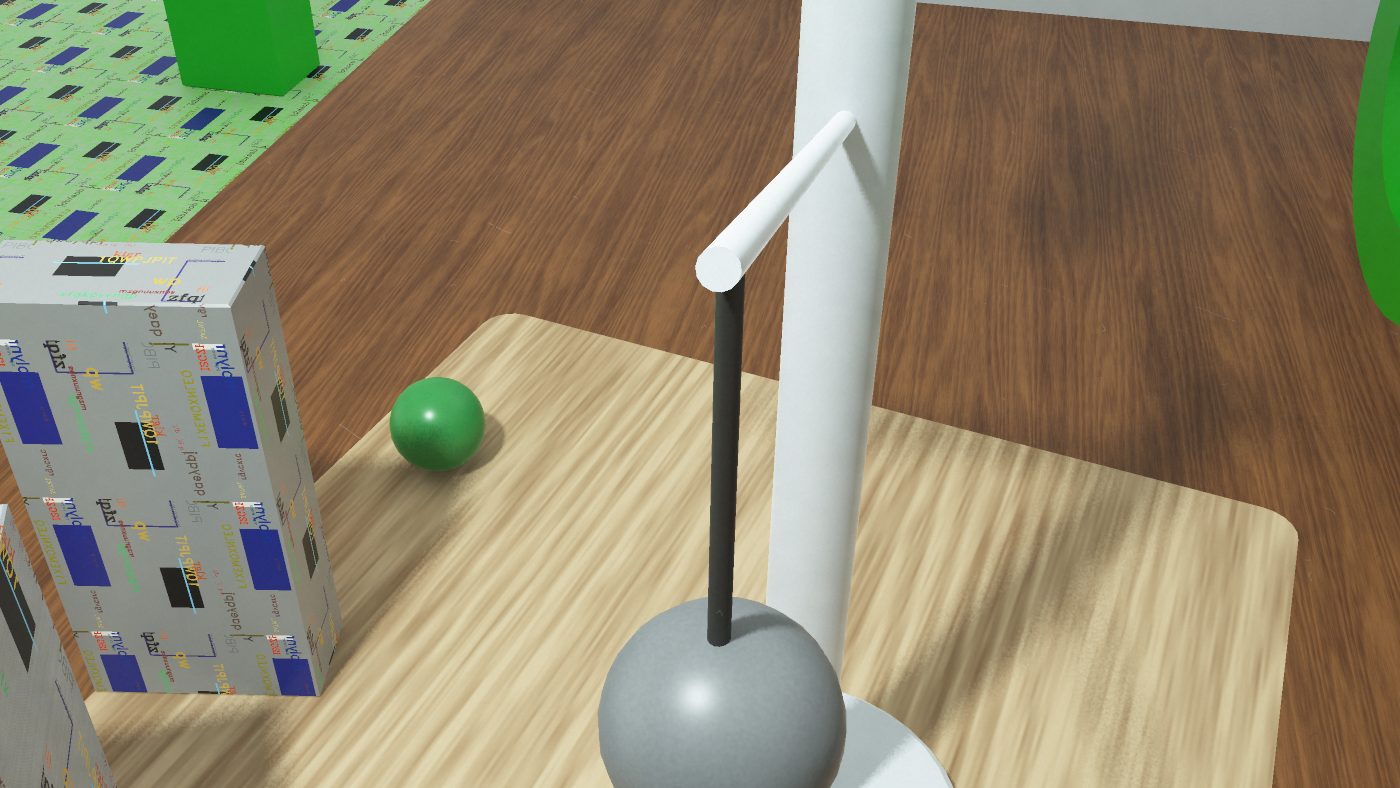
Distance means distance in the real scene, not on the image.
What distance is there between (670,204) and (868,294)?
0.541 m

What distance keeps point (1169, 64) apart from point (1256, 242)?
0.945ft

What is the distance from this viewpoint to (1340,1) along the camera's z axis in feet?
3.581

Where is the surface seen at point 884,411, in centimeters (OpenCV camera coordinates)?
(9.4, 0.9, 67.8)

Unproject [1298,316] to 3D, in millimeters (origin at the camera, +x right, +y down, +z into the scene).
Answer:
(342, -44, 758)

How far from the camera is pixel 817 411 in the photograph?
347 millimetres

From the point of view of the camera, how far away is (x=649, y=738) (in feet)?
0.592

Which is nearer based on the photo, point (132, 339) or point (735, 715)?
point (735, 715)

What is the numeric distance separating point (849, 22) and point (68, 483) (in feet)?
1.062

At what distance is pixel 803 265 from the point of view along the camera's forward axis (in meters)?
0.325

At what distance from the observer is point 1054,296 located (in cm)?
77.2

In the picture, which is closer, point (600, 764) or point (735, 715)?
point (735, 715)

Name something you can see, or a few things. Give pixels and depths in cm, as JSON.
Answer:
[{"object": "box", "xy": [166, 464], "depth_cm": 45.3}]

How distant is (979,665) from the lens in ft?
1.771

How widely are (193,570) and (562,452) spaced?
20.6cm

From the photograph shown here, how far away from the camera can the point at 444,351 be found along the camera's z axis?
0.718 m

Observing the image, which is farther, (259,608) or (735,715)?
(259,608)

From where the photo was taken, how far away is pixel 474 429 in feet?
2.024
